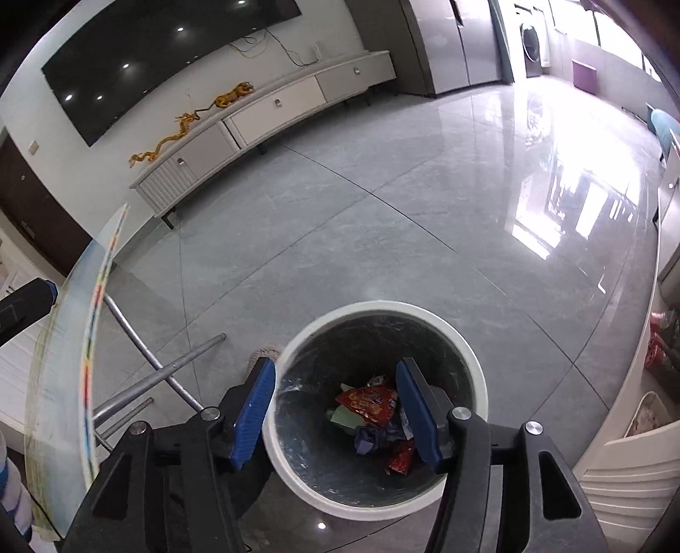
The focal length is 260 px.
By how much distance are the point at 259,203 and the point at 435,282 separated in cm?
84.3

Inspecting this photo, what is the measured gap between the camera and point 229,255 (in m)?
0.943

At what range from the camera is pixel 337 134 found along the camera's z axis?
4.132 ft

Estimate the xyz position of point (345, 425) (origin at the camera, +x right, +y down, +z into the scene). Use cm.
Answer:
(1.6, 20.9, 38.7)

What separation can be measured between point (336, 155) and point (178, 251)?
0.911 meters

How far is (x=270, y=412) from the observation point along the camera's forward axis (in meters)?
0.282

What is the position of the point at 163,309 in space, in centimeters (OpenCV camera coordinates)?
(-72.5, 5.7, 92.8)

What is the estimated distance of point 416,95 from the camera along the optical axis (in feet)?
4.455

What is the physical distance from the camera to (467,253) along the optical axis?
0.610 meters

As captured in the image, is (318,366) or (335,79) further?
(335,79)

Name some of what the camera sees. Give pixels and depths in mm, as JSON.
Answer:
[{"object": "wrappers", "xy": [370, 404], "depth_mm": 370}]

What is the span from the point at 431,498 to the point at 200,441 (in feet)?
0.743

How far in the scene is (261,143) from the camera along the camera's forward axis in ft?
4.721

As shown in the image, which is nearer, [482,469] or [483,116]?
[482,469]

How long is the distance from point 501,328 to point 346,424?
0.382 metres

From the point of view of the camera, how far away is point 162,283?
1.044 metres

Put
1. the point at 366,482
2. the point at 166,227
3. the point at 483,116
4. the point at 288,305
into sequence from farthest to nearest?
the point at 166,227, the point at 483,116, the point at 288,305, the point at 366,482

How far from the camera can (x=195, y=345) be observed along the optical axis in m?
0.749
